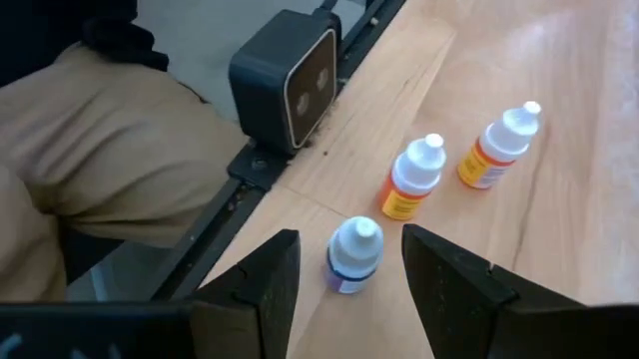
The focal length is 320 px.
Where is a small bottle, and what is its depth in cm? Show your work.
Location: (352, 253)
Edges: (326, 254), (382, 254)
Size in pixels = 382 - 326 = 56 px
Actual size ≈ 2.0 cm
Distance = focal length · actual size / size in pixels = 320 · 2.0 / 56 = 11.4 cm
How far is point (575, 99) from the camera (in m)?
0.191
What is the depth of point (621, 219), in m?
0.152
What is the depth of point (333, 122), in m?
0.173
